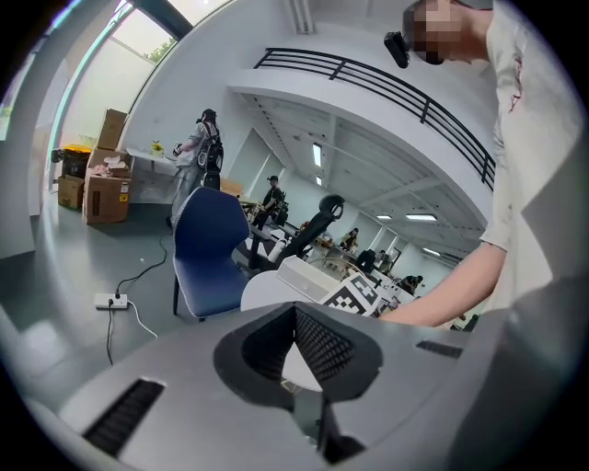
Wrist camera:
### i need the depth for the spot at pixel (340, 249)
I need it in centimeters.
405.0 cm

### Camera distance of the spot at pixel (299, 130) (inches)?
113.2 in

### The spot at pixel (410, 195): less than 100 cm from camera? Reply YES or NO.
NO

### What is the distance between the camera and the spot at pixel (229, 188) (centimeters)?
327.6 cm

